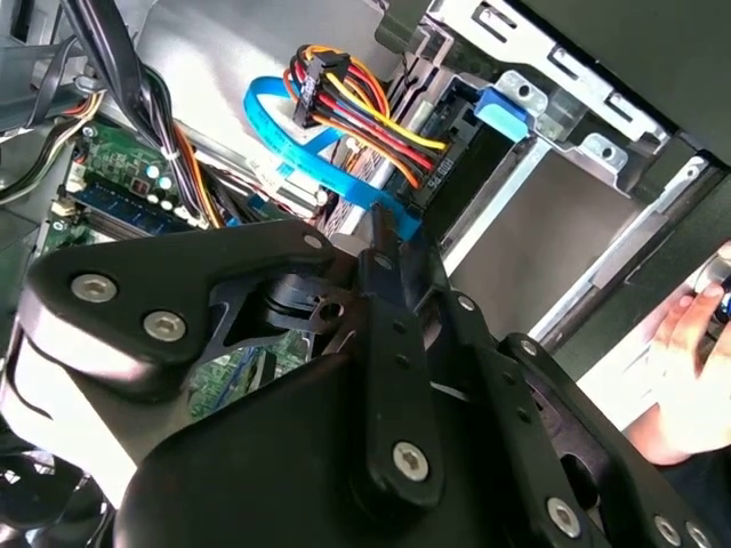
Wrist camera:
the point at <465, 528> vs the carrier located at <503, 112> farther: The carrier located at <503, 112>.
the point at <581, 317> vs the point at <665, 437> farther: The point at <665, 437>.
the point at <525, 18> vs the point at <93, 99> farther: The point at <93, 99>.
